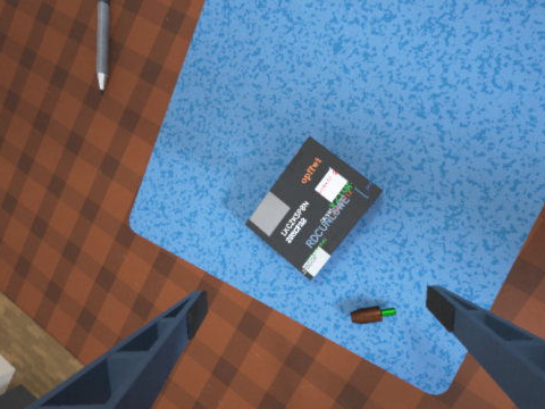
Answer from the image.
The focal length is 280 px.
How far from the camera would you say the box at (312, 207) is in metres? Seen from the camera, the box at (312, 207) lies at a depth of 0.200m.
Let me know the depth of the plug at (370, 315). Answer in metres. Along the camera's viewing axis, the plug at (370, 315) is 0.199m out.
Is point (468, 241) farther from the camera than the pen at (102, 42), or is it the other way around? Seen from the camera, of point (468, 241) and the pen at (102, 42) the further one is the pen at (102, 42).
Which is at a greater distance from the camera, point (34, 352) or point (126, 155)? Given point (34, 352) and point (126, 155), the farther one from the lens is point (34, 352).
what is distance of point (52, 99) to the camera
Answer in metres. The distance between the lens and point (52, 99) is 0.322m.
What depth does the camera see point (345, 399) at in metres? The z-distance from the camera to point (345, 399) is 0.219m.
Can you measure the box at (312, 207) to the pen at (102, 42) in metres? Between the box at (312, 207) and the pen at (102, 42), the distance is 0.261m.
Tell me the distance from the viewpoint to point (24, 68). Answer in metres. From the lens, point (24, 68) is about 0.335m away.
